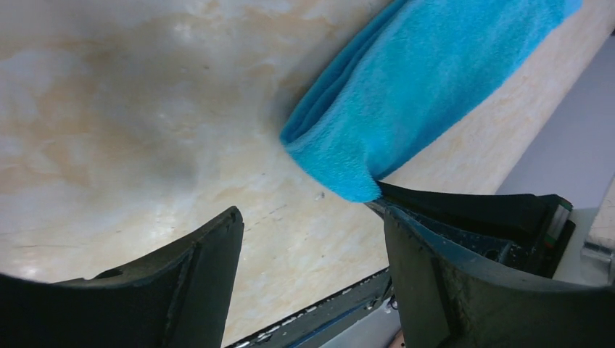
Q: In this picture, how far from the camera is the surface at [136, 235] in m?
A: 0.152m
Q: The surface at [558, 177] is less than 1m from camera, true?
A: yes
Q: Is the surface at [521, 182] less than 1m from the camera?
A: yes
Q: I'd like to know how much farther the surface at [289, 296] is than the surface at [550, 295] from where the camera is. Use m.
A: 0.261m
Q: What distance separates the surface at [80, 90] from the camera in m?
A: 0.104m
